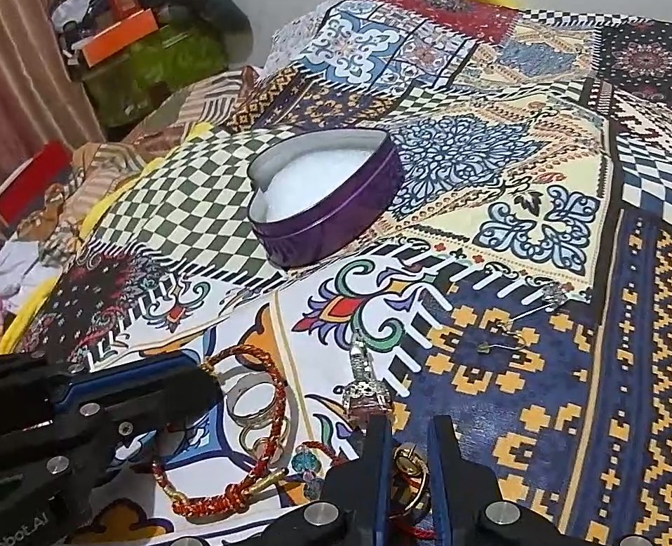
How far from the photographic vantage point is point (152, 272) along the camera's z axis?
0.29 m

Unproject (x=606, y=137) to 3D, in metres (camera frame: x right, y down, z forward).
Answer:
(0.186, -0.103, 0.254)

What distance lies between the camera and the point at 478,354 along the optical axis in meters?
0.14

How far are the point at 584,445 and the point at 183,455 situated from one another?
0.13 metres

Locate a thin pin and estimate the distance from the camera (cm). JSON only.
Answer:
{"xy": [536, 311], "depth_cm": 15.2}

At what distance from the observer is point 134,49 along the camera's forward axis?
1.27 m

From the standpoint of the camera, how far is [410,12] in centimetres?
55.9

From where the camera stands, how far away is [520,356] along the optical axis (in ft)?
0.45

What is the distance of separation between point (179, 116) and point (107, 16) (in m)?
0.69

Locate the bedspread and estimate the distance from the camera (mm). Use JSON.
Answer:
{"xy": [661, 316], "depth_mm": 142}

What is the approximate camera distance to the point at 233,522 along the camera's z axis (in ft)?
0.37

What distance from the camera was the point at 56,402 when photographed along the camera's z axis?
127mm

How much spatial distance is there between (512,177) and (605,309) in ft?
0.31

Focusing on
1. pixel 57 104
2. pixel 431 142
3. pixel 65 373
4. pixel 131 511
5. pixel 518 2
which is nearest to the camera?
pixel 131 511

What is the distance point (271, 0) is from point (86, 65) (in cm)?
73.7

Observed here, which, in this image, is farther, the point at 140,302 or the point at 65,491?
the point at 140,302

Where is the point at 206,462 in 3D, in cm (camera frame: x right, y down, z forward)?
(-4.5, 6.2, 13.1)

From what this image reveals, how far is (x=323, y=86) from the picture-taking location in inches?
19.66

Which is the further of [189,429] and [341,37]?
[341,37]
